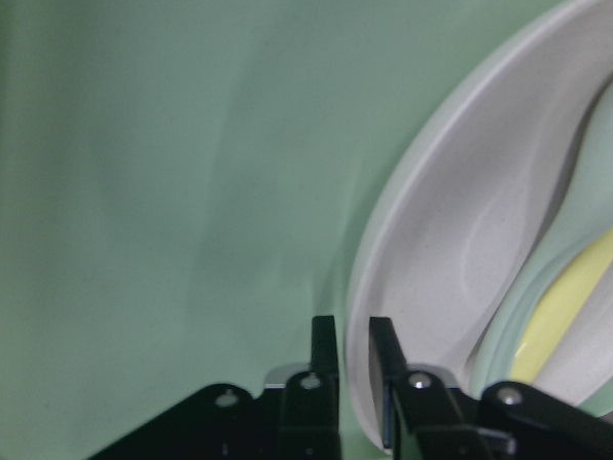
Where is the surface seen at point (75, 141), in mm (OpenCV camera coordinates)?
(-54, -21, 113)

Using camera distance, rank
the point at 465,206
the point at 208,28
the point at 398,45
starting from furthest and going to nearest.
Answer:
1. the point at 465,206
2. the point at 398,45
3. the point at 208,28

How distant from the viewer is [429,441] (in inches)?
3.28

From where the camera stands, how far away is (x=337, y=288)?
0.166 m

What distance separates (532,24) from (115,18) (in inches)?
4.35

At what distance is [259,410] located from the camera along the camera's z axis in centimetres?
10.8

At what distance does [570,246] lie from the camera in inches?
6.95

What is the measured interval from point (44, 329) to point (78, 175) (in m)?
0.045

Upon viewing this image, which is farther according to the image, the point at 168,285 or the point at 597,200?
the point at 597,200

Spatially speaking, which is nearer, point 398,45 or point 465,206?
point 398,45

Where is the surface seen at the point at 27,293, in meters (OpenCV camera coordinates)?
(-0.071, 0.016, 0.124)

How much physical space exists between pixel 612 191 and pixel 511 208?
1.37 inches

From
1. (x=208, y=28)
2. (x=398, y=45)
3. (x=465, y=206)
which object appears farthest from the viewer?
(x=465, y=206)

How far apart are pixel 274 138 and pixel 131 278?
5.5 cm

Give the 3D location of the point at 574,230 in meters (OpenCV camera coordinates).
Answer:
(0.098, 0.000, 0.173)

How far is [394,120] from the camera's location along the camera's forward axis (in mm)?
145

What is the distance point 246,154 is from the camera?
0.431 ft

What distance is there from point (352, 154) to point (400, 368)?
0.063 metres

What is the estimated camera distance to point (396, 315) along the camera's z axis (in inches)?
6.72

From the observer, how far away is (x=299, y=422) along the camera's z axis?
3.71 inches

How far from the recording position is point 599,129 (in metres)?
0.159

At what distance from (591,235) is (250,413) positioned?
0.141 metres

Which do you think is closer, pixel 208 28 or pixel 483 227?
pixel 208 28
